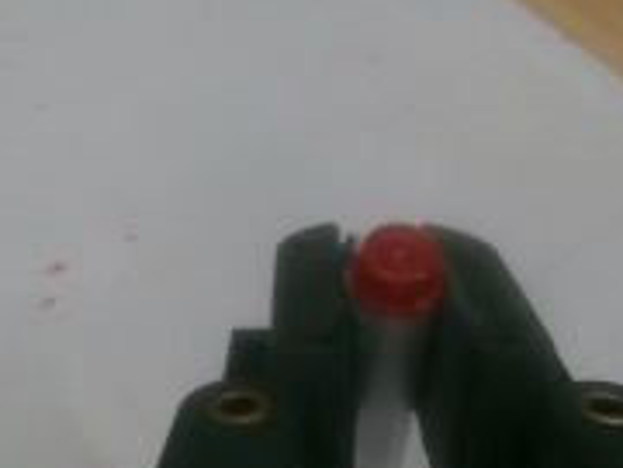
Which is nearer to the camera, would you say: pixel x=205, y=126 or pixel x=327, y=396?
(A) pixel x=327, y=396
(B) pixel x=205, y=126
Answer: A
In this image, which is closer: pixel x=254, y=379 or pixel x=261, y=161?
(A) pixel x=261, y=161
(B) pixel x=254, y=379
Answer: B
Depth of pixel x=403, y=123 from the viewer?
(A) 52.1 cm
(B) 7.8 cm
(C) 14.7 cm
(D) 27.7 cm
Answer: D
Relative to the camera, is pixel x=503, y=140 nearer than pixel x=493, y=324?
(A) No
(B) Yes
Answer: A
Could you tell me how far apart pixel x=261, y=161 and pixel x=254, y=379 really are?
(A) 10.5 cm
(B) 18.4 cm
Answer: B
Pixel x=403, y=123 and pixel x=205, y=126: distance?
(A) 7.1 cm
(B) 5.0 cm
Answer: A
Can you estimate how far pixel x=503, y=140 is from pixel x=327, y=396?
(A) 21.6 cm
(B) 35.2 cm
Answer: A
